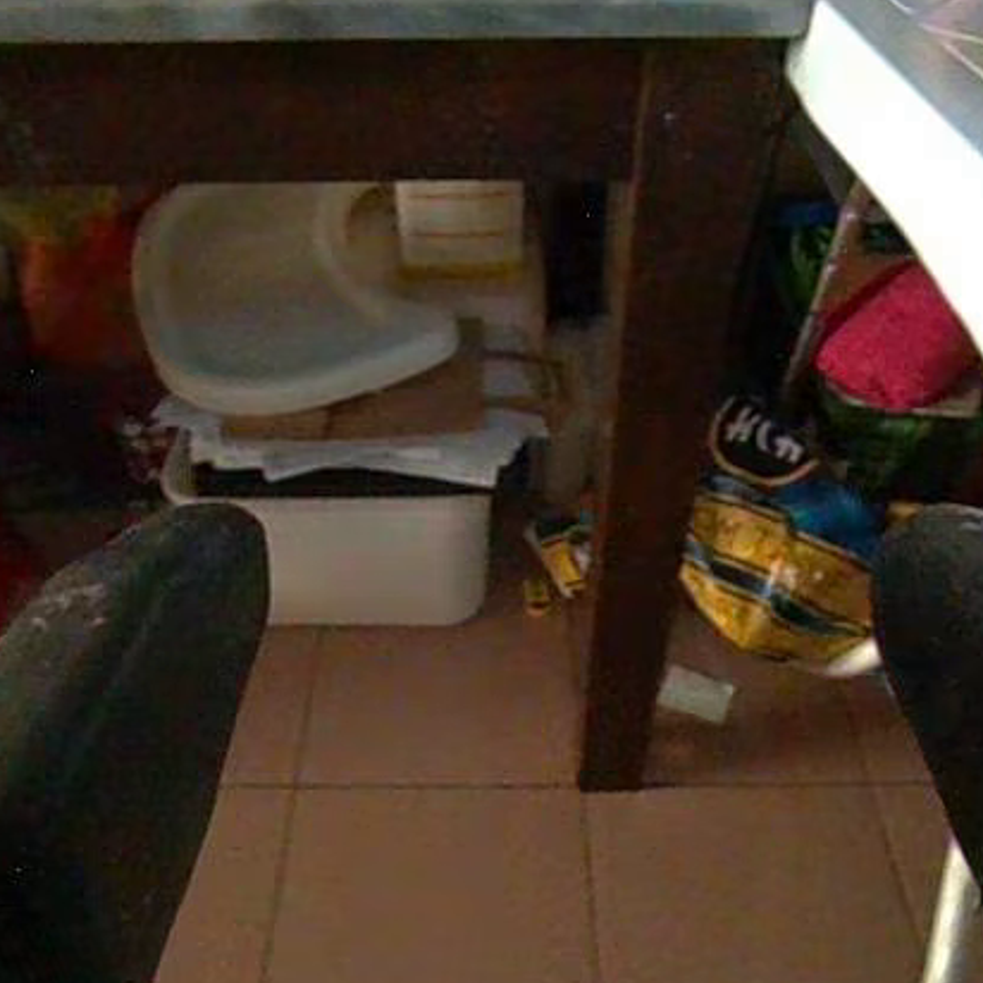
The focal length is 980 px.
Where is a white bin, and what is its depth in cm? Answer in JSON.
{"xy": [378, 561], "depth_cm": 99.7}
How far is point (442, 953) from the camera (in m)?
0.83
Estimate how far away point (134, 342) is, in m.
1.09
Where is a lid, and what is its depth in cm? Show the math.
Location: (261, 323)
Opposite edges: (137, 303), (395, 295)
Size in the image = sqrt((395 - 137)**2 + (303 - 295)**2) = 258 px
Physical size ~ 26.0 cm
Distance from the camera = focal length * physical size / size in the image = 980 * 26.0 / 258 = 98.8 cm
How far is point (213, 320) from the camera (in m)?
0.98
